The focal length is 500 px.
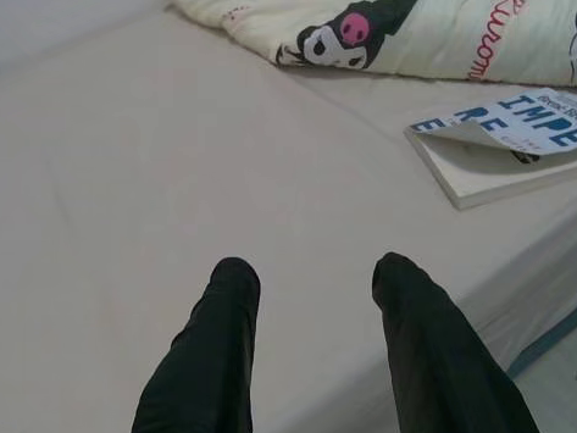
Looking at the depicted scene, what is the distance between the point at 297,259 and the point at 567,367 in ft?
2.01

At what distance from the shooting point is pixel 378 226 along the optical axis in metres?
0.55

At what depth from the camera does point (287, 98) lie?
0.72 metres

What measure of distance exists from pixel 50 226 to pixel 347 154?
0.38 metres

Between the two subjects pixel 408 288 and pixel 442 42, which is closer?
pixel 408 288

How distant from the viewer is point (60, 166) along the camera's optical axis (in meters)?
0.69

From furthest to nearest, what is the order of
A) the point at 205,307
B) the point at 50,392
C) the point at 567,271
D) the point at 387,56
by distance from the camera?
the point at 387,56 > the point at 567,271 > the point at 50,392 > the point at 205,307

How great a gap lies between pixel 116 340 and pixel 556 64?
615mm

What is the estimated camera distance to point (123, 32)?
0.93 m

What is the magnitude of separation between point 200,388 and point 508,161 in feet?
1.90

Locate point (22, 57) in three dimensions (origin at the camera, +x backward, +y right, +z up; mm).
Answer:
(-904, -491, 293)

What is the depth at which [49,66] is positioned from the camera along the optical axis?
0.88 meters

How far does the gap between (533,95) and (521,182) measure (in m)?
0.16

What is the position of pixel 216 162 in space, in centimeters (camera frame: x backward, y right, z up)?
(-64.8, -9.4, 7.0)

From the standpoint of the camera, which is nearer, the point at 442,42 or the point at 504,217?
the point at 504,217

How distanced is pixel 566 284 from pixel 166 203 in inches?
18.92

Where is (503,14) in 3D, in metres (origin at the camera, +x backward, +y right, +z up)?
(-0.637, 0.275, 0.259)

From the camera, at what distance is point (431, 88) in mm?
693

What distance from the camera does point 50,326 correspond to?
51.0 centimetres

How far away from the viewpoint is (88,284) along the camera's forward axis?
0.54 m

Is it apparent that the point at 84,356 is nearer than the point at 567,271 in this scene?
Yes

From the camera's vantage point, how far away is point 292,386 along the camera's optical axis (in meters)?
0.44

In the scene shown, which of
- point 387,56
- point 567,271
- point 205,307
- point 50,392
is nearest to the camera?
point 205,307
